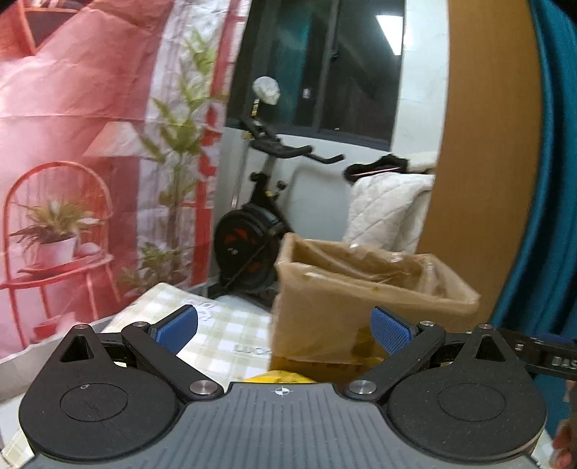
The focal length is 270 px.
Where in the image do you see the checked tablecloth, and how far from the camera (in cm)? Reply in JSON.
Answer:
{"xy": [224, 325], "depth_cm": 54.4}

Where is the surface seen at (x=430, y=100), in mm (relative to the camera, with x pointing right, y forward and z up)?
(721, 1040, 718)

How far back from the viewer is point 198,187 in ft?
3.543

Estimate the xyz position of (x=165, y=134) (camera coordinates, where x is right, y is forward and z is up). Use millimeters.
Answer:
(-436, 861, 410)

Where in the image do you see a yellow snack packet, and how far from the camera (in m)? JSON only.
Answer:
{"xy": [280, 377], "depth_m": 0.317}

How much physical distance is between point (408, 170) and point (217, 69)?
0.873 metres

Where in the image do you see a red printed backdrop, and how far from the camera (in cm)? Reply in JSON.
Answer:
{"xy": [72, 144], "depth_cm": 57.7}

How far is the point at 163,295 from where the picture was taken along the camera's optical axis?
1.973 feet

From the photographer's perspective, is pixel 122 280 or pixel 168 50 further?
pixel 122 280

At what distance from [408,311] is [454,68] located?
70.7 centimetres

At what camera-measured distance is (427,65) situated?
1.002 meters

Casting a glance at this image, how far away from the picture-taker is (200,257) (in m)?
1.213

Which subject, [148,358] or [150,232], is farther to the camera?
[150,232]

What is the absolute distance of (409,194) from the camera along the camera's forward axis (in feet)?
2.712

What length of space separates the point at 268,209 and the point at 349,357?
1.087 m

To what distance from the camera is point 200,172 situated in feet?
3.500

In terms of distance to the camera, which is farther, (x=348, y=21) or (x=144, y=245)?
(x=348, y=21)

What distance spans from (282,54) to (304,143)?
2.668 feet

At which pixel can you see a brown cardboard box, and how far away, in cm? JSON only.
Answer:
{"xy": [346, 310], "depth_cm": 31.2}

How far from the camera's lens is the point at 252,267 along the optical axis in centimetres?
145.3

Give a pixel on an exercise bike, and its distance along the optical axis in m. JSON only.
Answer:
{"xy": [260, 217], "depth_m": 1.354}

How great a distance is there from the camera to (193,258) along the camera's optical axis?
3.868 ft

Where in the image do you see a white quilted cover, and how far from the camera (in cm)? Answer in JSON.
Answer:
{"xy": [390, 209], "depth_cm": 84.6}
